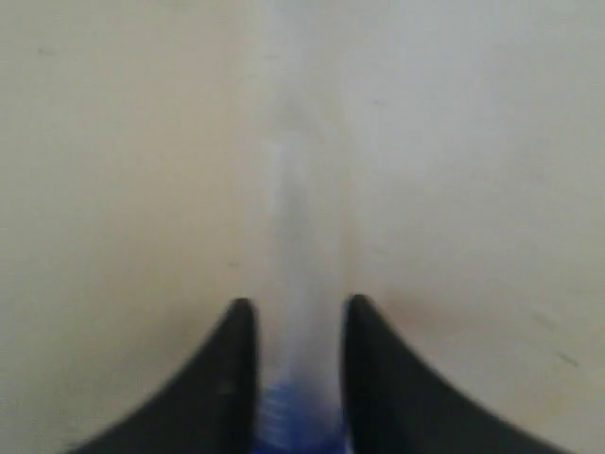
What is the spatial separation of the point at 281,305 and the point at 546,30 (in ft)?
0.289

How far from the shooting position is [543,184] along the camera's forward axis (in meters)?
0.109

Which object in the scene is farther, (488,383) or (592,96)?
(488,383)

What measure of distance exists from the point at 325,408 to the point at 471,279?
5.0 centimetres

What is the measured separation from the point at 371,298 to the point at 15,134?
11.6 cm

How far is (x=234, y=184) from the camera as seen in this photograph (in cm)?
12.7

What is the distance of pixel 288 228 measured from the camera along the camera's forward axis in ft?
0.396

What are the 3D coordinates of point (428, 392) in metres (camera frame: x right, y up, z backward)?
(0.020, -0.030, -0.075)

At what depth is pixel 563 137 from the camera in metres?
0.105

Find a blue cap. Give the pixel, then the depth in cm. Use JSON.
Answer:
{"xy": [292, 422], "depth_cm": 12.1}

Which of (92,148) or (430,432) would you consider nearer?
(430,432)

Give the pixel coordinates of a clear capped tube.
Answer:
(304,236)

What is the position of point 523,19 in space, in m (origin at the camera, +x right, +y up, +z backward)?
(0.047, 0.040, -0.100)

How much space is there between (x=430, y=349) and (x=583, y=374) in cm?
3.8

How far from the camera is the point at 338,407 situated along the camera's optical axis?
0.403ft

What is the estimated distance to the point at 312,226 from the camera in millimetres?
120

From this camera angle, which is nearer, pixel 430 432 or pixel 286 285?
pixel 430 432

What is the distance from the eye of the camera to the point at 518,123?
10.6 centimetres

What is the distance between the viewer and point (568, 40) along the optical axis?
0.099 m
